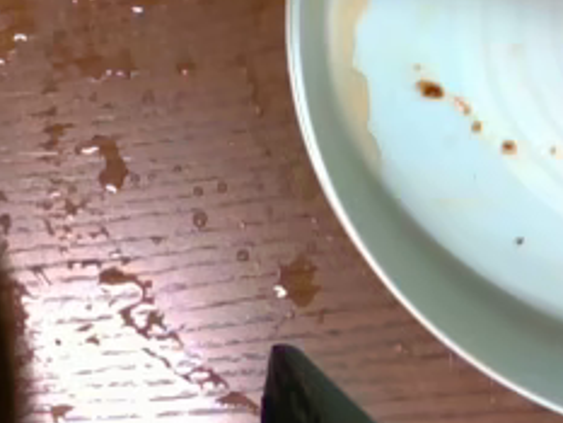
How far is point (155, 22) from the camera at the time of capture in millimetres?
191

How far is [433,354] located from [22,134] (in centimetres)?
12.0

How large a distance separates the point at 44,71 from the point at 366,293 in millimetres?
100

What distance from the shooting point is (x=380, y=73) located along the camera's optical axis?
0.186 m

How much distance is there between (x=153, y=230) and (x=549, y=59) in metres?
0.101

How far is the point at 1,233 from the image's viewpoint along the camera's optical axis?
0.674 ft

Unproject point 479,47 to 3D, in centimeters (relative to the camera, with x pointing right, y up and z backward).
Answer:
(4.2, 3.7, -18.6)

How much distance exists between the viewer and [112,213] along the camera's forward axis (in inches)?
8.09

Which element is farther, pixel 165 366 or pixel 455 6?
pixel 165 366

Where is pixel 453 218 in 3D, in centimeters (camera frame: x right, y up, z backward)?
(3.8, -0.1, -19.7)

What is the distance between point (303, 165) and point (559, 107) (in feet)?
0.189

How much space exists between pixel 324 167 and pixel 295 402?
98 mm

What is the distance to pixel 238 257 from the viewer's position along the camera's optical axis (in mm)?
211

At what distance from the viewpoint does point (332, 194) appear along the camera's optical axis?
7.15 inches

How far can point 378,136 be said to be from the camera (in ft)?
0.623

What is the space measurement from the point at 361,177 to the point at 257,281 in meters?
0.044

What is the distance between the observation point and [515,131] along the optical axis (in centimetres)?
19.2

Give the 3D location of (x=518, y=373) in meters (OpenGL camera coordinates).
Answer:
(0.050, -0.035, -0.194)

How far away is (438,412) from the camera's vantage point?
22.6 cm
